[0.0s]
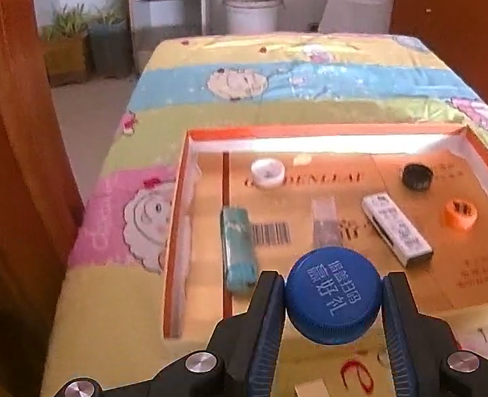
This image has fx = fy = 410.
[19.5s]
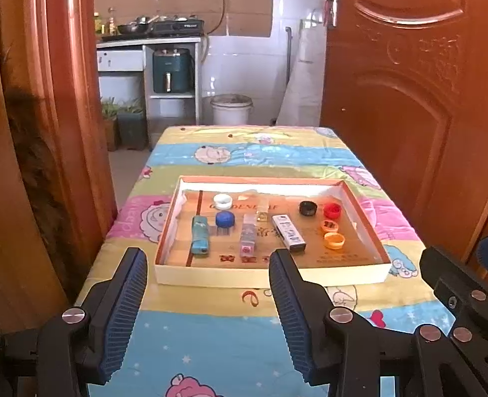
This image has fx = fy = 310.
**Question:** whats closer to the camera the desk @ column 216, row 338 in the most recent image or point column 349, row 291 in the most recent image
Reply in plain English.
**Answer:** The desk @ column 216, row 338 in the most recent image is closer.

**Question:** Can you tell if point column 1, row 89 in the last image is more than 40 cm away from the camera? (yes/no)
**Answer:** No

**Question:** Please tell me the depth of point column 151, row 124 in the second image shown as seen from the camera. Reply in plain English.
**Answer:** That's 193.8 cm.

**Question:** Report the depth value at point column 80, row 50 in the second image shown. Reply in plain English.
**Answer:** Around 30.9 cm.

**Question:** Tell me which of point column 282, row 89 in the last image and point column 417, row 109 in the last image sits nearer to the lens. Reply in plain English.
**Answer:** Point column 417, row 109 in the last image is nearer the lens.

